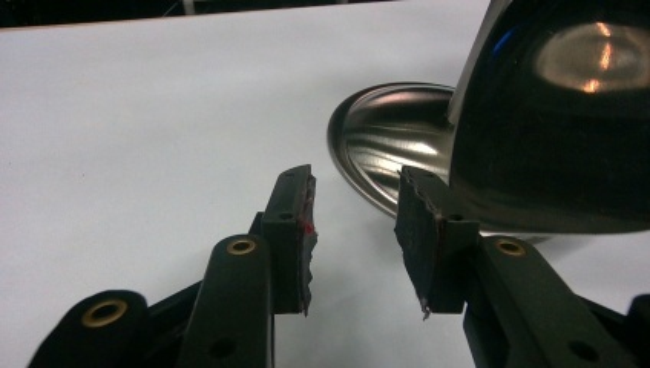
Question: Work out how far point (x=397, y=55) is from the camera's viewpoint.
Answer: Around 30 centimeters.

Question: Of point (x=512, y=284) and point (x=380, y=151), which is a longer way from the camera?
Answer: Point (x=380, y=151) is deeper.

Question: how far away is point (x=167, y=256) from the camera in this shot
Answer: About 14 centimeters.

